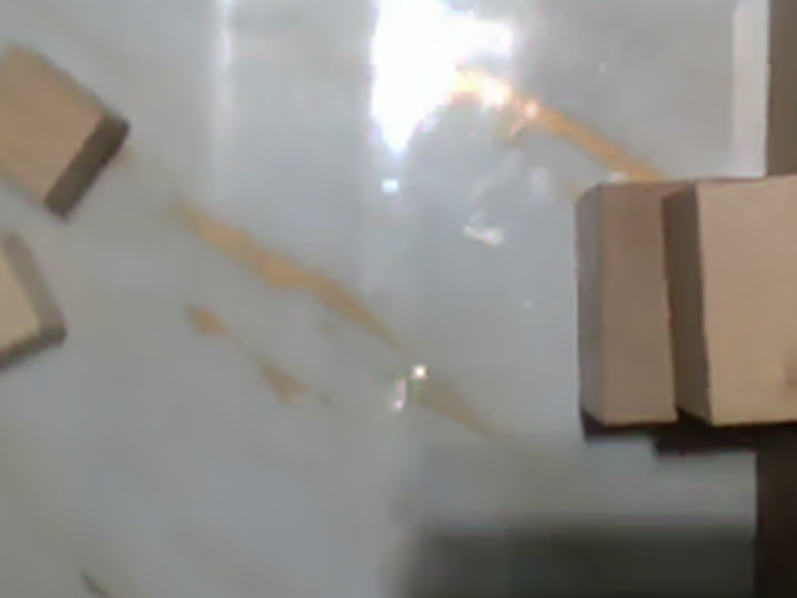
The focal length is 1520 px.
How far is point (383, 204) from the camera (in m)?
0.42
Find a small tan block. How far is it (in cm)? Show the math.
Location: (45, 133)
Edge pixels: (5, 177), (76, 82)
Apparent size = √((76 − 5)² + (177 − 82)²) = 119 px
Physical size ≈ 3.1 cm
Depth = focal length × physical size ÷ apparent size = 1520 × 3.1 ÷ 119 = 39.6 cm
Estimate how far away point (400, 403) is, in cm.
42.5
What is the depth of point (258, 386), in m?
0.43
